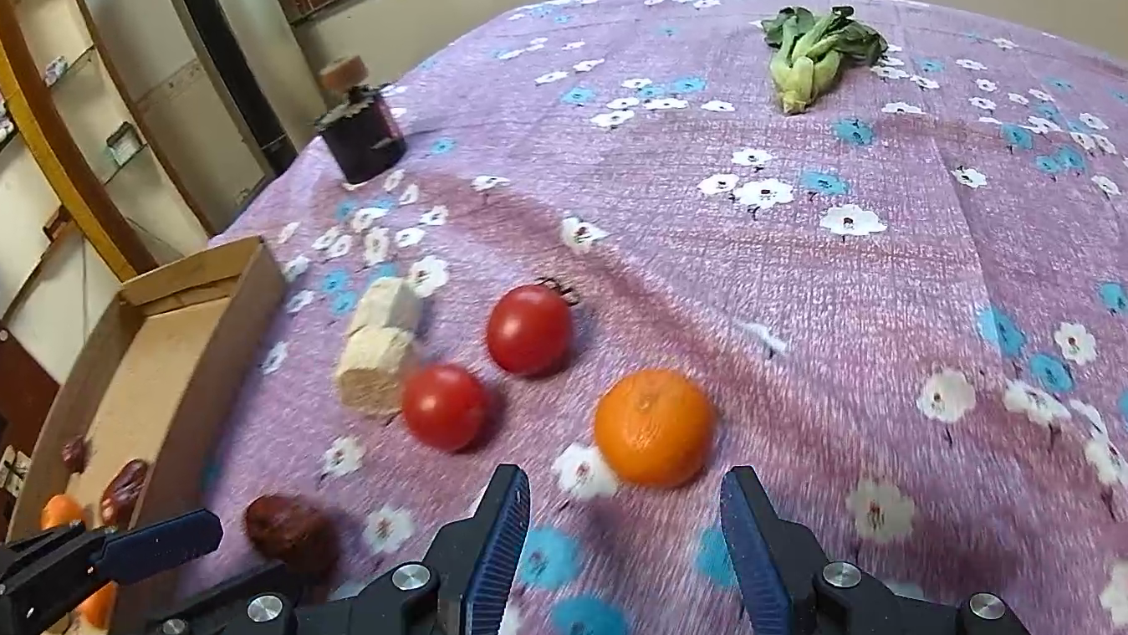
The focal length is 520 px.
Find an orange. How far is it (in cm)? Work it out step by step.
Location: (651, 424)
Endpoints: (594, 416), (710, 437)
Size in pixels = √((710 − 594)² + (437 − 416)²) = 118 px
Real size ≈ 3.3 cm
Depth = focal length × real size ÷ size in pixels = 520 × 3.3 ÷ 118 = 14.5 cm
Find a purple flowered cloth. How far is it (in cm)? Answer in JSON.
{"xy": [967, 303], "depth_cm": 15.3}
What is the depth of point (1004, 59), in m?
0.289
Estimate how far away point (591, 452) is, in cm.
15.9
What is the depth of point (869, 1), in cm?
39.2
